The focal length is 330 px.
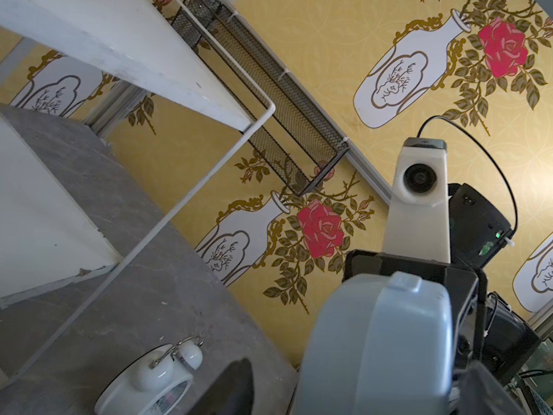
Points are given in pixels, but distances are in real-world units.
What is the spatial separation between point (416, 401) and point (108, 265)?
309 millimetres

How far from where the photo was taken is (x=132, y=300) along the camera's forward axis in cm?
56.6

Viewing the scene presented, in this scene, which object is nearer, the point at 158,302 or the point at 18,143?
the point at 18,143

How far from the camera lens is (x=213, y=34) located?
0.82m

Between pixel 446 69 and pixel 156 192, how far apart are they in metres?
0.76

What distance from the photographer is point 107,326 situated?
1.652ft

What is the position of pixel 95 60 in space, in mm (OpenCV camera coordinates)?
(-70, -56, 149)

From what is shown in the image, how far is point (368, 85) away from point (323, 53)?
133 mm

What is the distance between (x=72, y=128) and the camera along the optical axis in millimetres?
793

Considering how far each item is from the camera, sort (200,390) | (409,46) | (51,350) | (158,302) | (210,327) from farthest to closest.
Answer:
1. (409,46)
2. (210,327)
3. (158,302)
4. (200,390)
5. (51,350)

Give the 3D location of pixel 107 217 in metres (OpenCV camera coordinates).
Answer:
(-0.287, 0.014, 0.667)

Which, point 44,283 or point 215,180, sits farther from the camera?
point 215,180

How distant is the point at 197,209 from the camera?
872 millimetres

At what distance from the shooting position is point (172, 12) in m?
0.79

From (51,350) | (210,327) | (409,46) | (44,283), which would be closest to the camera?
(44,283)

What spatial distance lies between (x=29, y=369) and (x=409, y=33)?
83.9 cm

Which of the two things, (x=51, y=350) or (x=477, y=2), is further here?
(x=477, y=2)

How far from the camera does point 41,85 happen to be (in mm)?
752

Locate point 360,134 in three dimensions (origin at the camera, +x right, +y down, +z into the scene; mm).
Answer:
(206, -165, 758)

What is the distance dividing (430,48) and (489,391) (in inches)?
31.98

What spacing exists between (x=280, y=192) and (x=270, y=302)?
0.826 feet

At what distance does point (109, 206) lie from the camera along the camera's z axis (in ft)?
2.28

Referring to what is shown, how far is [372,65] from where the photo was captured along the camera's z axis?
744 millimetres
